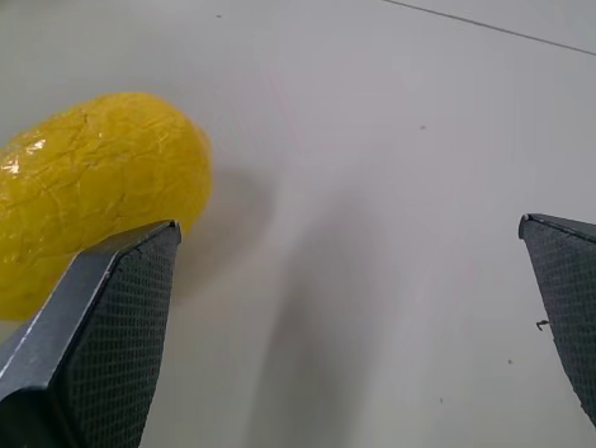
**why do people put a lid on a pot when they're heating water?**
it traps the heat so the water boils faster.

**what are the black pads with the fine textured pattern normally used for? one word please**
grasping

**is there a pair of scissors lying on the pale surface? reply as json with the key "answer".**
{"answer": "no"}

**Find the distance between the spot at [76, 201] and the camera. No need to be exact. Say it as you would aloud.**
twelve centimetres

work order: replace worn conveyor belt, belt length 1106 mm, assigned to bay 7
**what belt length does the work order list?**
1106 mm

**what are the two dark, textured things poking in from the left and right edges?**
they're the fingers of a robot or hand-held gripper.

